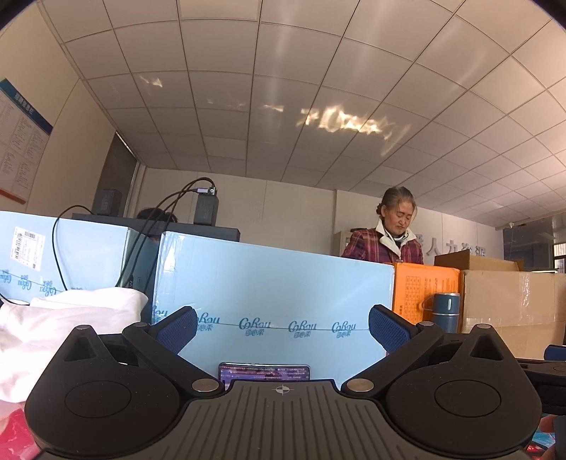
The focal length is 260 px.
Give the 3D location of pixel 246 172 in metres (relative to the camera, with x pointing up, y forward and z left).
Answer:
(1.066, 3.878, 0.586)

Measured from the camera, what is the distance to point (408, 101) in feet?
6.327

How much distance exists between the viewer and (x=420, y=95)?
1807mm

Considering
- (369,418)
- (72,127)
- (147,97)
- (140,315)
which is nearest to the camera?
(369,418)

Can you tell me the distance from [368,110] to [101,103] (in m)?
3.023

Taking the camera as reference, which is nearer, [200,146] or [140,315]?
[140,315]

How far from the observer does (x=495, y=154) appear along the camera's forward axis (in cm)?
207.0

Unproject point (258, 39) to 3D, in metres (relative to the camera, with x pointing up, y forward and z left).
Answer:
(1.604, 1.618, 0.210)

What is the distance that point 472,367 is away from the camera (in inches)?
2.18

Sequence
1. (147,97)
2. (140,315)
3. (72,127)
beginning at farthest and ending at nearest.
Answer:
1. (147,97)
2. (72,127)
3. (140,315)

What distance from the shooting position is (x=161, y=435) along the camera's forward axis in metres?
0.039

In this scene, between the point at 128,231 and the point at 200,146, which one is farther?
the point at 200,146

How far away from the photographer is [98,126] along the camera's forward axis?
2.278m

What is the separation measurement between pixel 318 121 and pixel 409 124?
95.7cm

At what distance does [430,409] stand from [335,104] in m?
2.618

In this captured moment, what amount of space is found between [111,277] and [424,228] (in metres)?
4.663

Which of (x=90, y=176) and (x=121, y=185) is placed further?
(x=121, y=185)

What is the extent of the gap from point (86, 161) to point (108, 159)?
0.539m

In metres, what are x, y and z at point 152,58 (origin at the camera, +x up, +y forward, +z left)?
(1.737, 1.796, 1.242)

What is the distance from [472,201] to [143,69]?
4.469 meters

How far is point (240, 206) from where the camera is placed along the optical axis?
13.869 feet

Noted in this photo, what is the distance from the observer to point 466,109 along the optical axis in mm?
1723

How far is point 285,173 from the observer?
3739 millimetres
